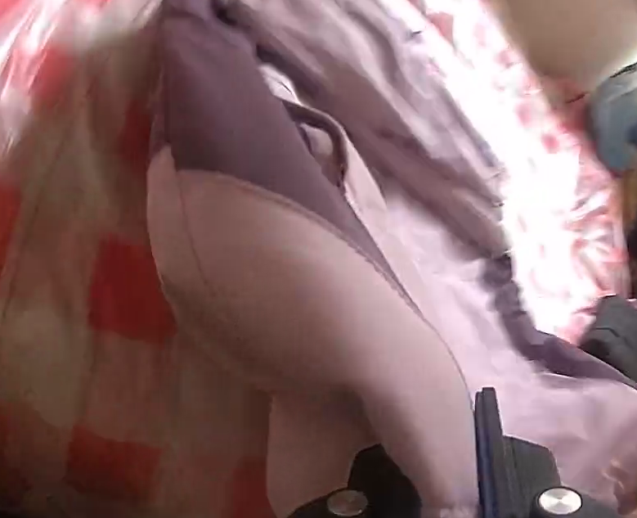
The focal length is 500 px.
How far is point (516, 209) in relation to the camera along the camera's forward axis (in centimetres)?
86.3

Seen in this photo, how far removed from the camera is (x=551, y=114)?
3.669 feet

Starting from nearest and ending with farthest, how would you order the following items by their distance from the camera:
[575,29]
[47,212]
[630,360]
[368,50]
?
[47,212]
[368,50]
[630,360]
[575,29]

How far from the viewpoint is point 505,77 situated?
3.248 ft

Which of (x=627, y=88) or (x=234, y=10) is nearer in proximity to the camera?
(x=234, y=10)

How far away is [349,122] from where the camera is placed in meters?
0.47

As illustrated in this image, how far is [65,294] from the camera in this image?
0.770 feet

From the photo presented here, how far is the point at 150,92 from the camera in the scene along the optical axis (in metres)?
0.30

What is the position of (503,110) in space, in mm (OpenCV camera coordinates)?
(374, -317, 969)

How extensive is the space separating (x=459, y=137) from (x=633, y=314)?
0.65 metres

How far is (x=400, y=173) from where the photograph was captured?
512 mm

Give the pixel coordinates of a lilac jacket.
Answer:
[306,259]

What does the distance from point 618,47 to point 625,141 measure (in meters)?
0.32

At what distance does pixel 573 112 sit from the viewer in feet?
4.49

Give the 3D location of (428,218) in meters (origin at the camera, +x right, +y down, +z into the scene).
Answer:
(0.120, -0.044, 0.542)

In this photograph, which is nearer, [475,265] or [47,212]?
[47,212]

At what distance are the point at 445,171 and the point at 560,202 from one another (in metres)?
0.64

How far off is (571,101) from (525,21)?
33.2 centimetres
